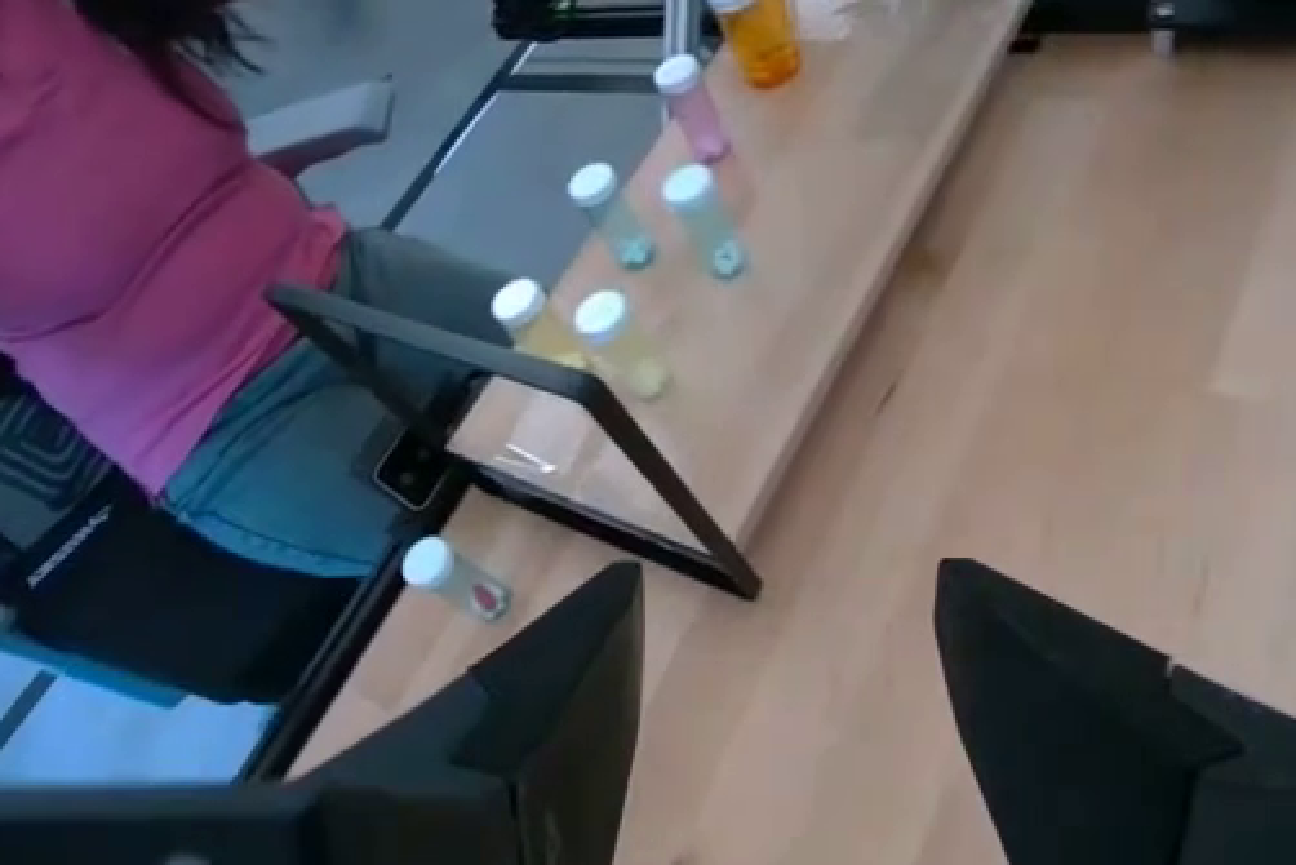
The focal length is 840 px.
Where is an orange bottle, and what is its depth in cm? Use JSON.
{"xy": [770, 73], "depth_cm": 53.6}
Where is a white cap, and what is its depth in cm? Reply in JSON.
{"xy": [605, 308], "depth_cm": 39.7}
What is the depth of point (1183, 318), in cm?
40.6
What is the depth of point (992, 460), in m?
0.41
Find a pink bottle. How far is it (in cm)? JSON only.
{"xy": [680, 76], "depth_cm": 47.3}
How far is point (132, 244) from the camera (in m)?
0.71
